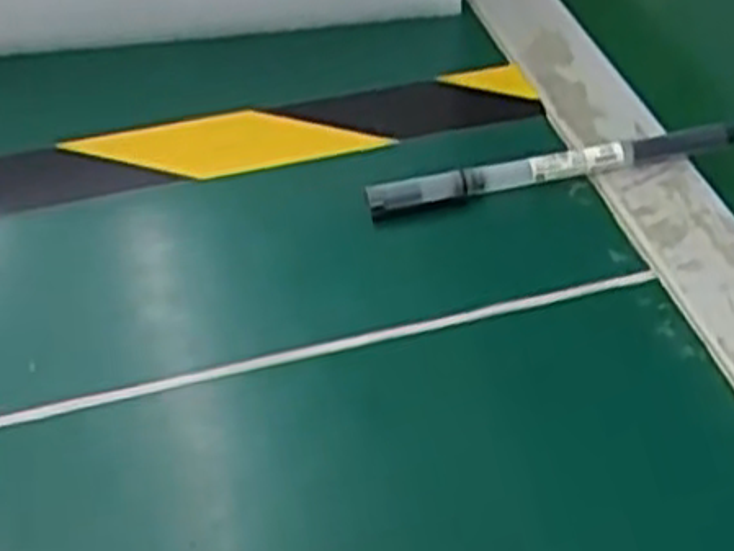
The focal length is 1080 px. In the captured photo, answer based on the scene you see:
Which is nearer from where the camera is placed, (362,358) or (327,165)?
(362,358)

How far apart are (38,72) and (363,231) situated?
0.603ft

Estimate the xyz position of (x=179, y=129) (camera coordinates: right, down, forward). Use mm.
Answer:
(-77, -59, 444)

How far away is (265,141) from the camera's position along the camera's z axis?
444 millimetres

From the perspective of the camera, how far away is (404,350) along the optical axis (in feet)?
1.16

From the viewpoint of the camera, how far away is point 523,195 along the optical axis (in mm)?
405

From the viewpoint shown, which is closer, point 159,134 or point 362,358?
point 362,358

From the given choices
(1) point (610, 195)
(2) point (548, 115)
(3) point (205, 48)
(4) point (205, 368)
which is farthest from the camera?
(3) point (205, 48)

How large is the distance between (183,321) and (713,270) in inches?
7.21

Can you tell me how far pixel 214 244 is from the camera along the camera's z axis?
397mm

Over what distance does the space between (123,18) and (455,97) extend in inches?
8.53

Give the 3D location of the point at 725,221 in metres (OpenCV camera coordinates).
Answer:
(0.132, -0.020, 0.392)

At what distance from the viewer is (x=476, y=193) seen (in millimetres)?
403

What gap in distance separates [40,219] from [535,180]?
0.619 ft

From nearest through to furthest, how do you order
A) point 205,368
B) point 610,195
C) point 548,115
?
point 205,368
point 610,195
point 548,115

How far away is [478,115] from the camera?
0.45 metres

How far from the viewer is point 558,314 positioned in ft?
1.18

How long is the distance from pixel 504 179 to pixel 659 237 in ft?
0.20

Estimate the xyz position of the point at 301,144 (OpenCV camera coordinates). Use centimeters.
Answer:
(-2.6, -5.3, 43.9)

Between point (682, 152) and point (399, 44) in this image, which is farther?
point (399, 44)

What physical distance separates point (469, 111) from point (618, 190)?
81 mm

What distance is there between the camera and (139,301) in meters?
0.37

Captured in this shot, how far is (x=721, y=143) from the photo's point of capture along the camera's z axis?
41.6 centimetres
